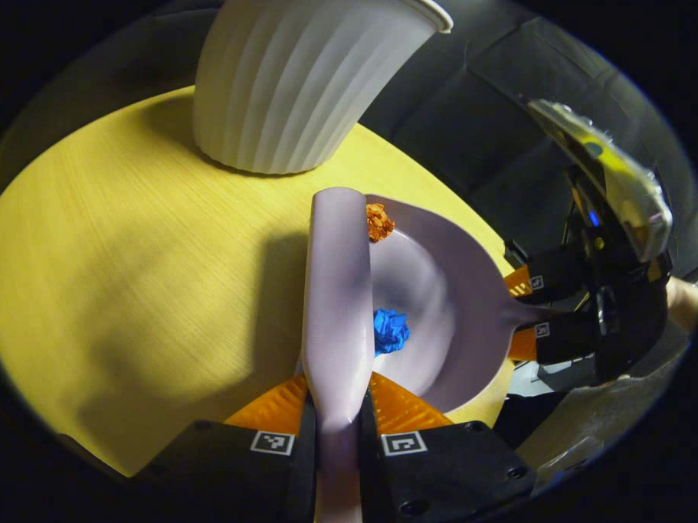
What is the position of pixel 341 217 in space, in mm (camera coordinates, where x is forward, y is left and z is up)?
(142, 4, 30)

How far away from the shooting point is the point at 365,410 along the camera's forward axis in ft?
0.301

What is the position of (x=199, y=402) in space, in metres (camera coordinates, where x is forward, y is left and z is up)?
(0.135, 0.115, -0.126)

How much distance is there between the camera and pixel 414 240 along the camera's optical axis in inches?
10.19

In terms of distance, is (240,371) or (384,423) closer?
(384,423)

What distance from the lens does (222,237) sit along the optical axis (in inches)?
8.06

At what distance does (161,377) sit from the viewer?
12.8 centimetres

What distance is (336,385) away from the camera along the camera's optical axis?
0.320 feet

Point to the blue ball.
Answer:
(390, 330)

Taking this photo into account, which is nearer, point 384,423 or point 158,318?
point 384,423

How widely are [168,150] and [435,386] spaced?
1.372 feet

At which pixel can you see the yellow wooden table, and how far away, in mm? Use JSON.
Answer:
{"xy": [136, 272], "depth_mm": 151}

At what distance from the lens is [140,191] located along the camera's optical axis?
0.176m

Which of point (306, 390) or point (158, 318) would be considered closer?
point (306, 390)

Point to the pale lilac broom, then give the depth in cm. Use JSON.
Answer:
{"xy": [336, 288], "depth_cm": 12.2}

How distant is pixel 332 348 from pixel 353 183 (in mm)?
270

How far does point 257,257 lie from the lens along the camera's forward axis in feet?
0.700

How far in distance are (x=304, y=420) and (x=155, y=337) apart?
15.2 centimetres

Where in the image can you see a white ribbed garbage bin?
[297,73]

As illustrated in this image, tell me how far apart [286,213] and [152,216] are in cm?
14.2

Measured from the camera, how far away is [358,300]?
120 millimetres

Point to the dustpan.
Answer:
(443, 311)
